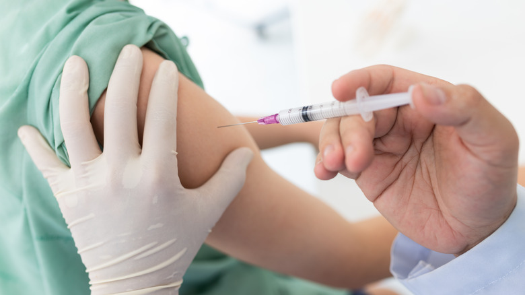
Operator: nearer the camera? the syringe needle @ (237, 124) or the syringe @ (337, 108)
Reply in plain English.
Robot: Of the syringe needle @ (237, 124) and the syringe @ (337, 108), the lower depth value goes to the syringe.
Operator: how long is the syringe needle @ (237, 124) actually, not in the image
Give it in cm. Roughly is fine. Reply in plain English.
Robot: The object referred to as the syringe needle @ (237, 124) is roughly 3 centimetres long.
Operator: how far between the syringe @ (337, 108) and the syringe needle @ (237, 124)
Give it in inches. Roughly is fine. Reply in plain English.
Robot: The syringe @ (337, 108) and the syringe needle @ (237, 124) sit about 4 inches from each other.
